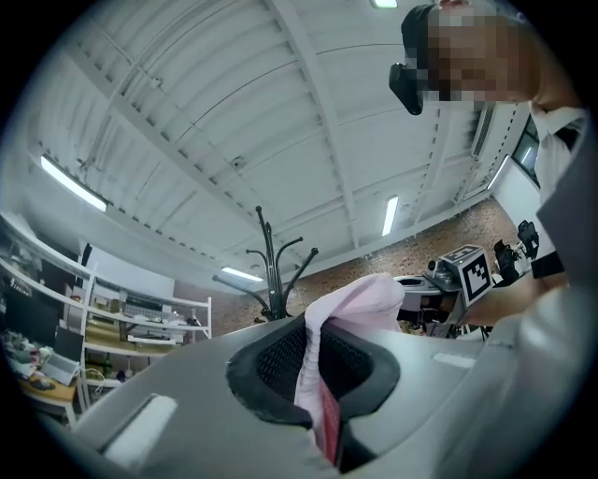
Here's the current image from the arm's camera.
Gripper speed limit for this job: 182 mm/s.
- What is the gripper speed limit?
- 182 mm/s
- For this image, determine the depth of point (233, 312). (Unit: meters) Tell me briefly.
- Roughly 3.92 m.
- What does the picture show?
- A fisheye view from a gripper with pink cloth at its jaws, in a room with a white beamed ceiling, shelves, a black coat stand and a person at the right.
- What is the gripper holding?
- A piece of pink fabric
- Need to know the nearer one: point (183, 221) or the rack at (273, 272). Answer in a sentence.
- That would be the rack at (273, 272).
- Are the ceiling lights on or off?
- The ceiling lights are on.
